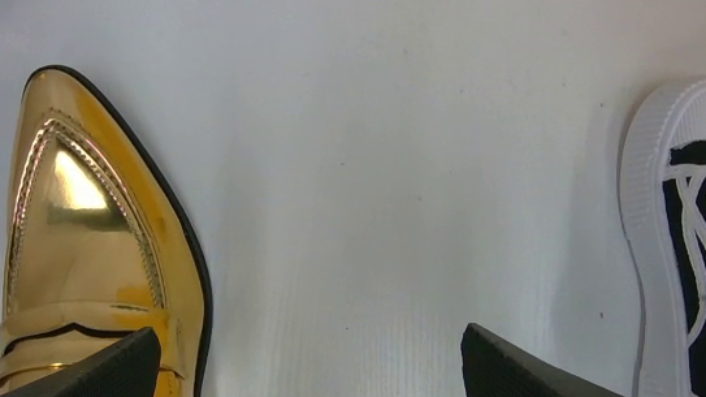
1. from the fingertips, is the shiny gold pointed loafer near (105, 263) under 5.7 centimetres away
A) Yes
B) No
B) No
